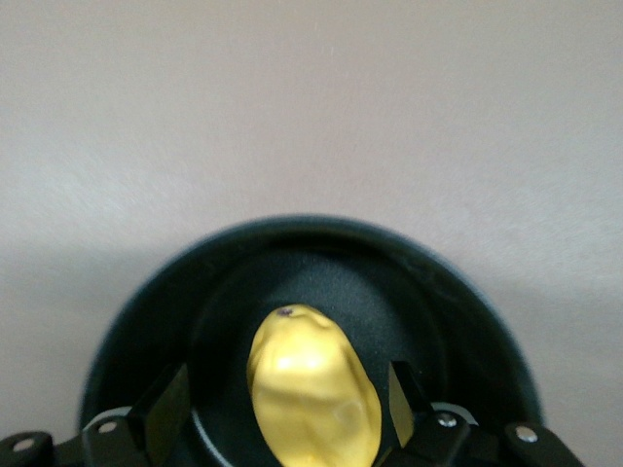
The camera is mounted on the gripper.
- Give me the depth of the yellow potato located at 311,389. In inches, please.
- 6.6 inches.
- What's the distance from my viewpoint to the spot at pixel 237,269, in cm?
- 20.7 centimeters.
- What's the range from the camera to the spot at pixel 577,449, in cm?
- 21.0 centimeters.
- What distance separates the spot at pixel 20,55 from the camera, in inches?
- 9.2 inches.
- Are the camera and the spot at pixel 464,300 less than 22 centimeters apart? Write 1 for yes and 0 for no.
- 1
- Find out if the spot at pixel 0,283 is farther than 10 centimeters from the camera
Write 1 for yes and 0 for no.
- 1
